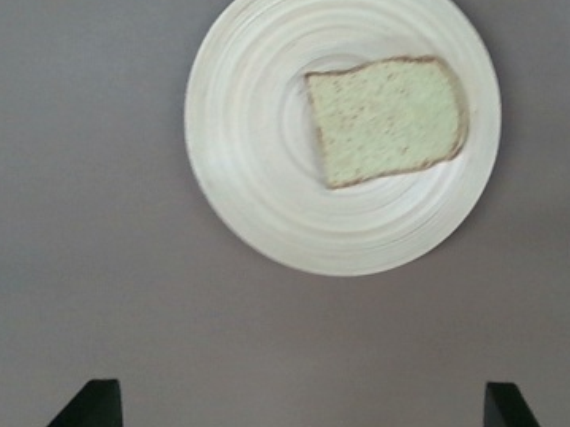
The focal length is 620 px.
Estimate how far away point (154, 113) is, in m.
0.644
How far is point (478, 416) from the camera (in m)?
0.669
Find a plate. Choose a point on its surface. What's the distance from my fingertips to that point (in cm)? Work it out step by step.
Where the fingertips would meet: at (303, 418), depth ≈ 16.4 cm
Plate: at (334, 13), depth ≈ 58.4 cm
Forward = object depth − fingertip depth = 58.4 − 16.4 = 42.0 cm
Right of the fingertips ≈ 0.3 cm
Down from the fingertips ≈ -22.6 cm
Total distance = √(forward² + right² + down²) = √(42.0² + 0.3² + (-22.6)²) = 47.7 cm
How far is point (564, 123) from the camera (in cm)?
60.7
